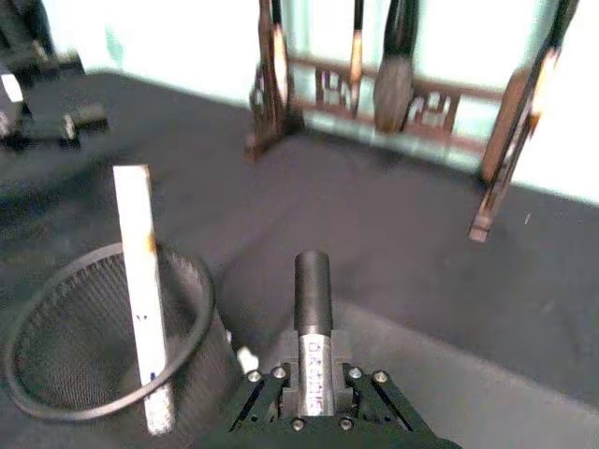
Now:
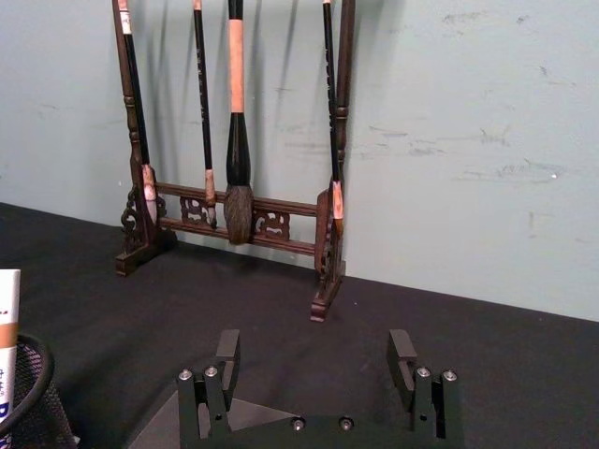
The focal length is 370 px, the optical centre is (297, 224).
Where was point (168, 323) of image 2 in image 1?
[303, 221]
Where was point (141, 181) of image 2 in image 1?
[271, 52]
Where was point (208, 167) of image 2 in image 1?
[357, 34]
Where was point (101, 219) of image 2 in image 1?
[224, 96]
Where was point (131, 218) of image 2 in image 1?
[259, 98]
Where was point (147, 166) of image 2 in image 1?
[279, 34]
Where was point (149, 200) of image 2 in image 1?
[279, 76]
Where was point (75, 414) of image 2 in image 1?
[222, 310]
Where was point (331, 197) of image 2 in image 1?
[534, 82]
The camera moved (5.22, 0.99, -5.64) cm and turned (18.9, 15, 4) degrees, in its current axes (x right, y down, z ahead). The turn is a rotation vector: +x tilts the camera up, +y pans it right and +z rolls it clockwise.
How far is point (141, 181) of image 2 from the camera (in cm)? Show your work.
Match in image 1: (271, 52)
Lens distortion: small
Without the rotation = (271, 52) rotated by (-18.9, -15, -4) degrees = (168, 185)
Shift in x = 168 - 141 = 27 px
Pixels from centre = 168 - 297 = -129 px
Depth = (focal length * move right - pixels from centre * move ahead) / shift = (370 * 5.22 - (-129) * (-5.64)) / 27 = (1931.4 - 727.56) / 27 = 1203.84 / 27 = 44.6 cm
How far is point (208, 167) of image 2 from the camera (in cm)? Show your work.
Match in image 1: (357, 34)
Lens distortion: small
Without the rotation = (357, 34) rotated by (-18.9, -15, -4) degrees = (250, 171)
Shift in x = 250 - 208 = 42 px
Pixels from centre = 250 - 297 = -47 px
Depth = (focal length * move right - pixels from centre * move ahead) / shift = (370 * 5.22 - (-47) * (-5.64)) / 42 = (1931.4 - 265.08) / 42 = 1666.32 / 42 = 39.7 cm
